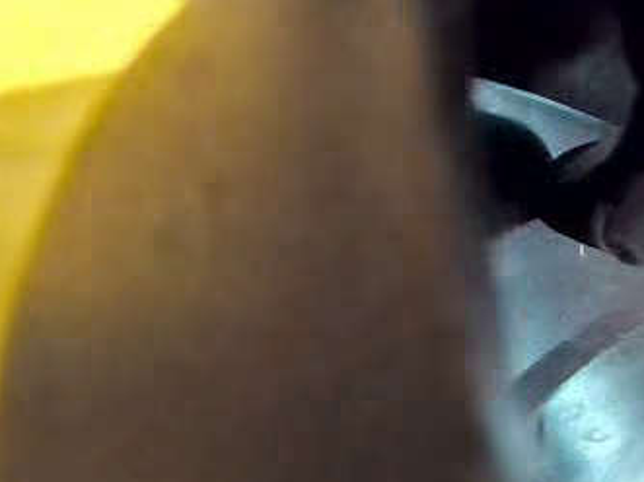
[INFO] lens-to-surface at (502, 364) distance: 92 mm.
[INFO] measured depth of the surface at (164, 82): 76 mm.
[INFO] front-most of the surface at (310, 18), the surface at (14, 111): The surface at (310, 18).
